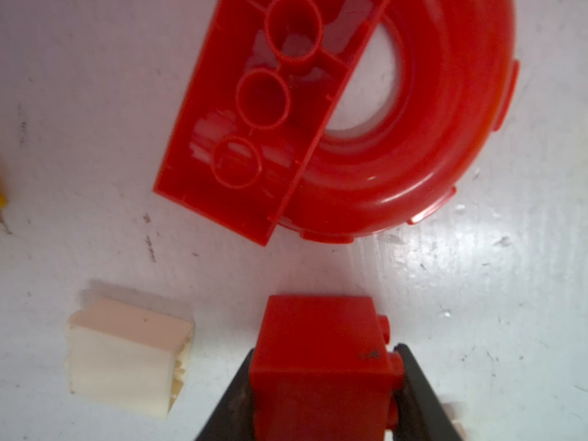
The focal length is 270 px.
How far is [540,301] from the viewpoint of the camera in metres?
0.094

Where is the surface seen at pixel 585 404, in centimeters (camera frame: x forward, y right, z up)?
(10.6, 12.1, -7.1)

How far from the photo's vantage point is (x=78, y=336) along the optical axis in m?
0.103

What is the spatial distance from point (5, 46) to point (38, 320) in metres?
0.096

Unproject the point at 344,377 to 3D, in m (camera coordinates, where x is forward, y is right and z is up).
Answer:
(0.072, 0.014, -0.038)

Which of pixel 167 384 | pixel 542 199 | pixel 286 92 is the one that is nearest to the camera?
pixel 286 92

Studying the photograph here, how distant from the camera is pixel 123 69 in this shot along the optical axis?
87 mm

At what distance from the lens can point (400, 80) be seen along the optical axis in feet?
0.252

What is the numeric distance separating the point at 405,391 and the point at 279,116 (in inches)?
2.90

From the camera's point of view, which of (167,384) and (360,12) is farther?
(167,384)

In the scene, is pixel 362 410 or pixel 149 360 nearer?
pixel 362 410

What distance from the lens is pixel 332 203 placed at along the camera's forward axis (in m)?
0.081

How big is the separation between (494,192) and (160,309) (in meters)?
0.129

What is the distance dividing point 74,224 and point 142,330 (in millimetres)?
44

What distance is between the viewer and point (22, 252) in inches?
4.47

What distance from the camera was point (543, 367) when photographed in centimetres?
10.3

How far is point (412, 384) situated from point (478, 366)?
0.061 metres

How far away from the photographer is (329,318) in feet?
0.302

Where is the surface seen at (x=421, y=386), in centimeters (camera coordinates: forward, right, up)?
(6.8, 3.2, -3.9)

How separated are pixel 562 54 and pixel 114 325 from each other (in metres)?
0.165

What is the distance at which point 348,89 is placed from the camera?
0.080 m

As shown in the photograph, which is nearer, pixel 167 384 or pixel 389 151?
pixel 389 151

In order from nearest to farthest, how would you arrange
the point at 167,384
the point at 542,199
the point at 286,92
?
the point at 286,92, the point at 542,199, the point at 167,384
